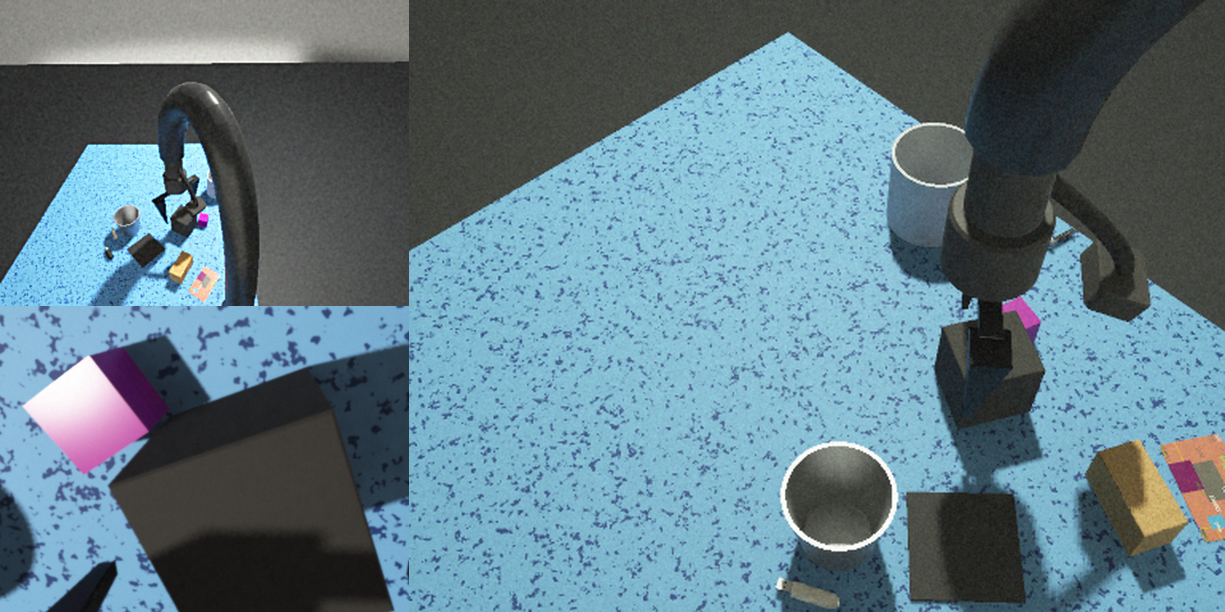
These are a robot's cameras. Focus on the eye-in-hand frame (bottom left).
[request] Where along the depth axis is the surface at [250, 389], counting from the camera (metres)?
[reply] 0.149 metres
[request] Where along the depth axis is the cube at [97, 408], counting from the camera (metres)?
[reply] 0.136 metres
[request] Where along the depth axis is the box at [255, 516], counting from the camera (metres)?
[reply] 0.100 metres
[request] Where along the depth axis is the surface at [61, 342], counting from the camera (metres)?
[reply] 0.162 metres
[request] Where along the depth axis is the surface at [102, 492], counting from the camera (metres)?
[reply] 0.186 metres
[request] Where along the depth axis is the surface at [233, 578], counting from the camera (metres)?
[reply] 0.109 metres
